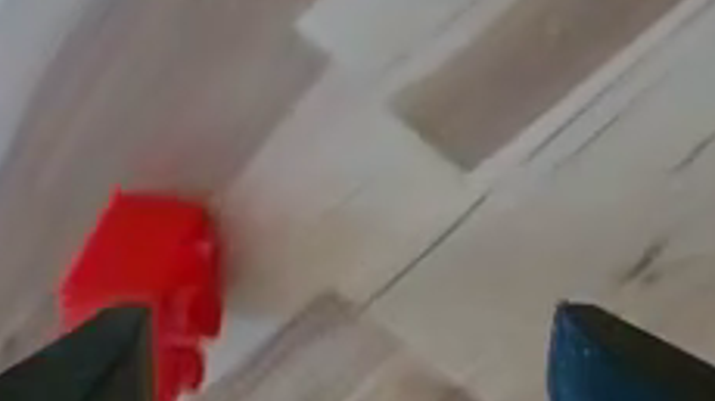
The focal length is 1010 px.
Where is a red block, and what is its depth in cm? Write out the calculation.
Location: (150, 262)
Endpoints: (82, 254), (216, 332)
Size in the image = √((216 − 82)² + (332 − 254)²) = 155 px
Real size ≈ 3.2 cm
Depth = focal length × real size ÷ size in the image = 1010 × 3.2 ÷ 155 = 20.9 cm
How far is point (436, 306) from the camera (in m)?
0.21
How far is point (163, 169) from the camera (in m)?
0.21
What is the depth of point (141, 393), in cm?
9.8
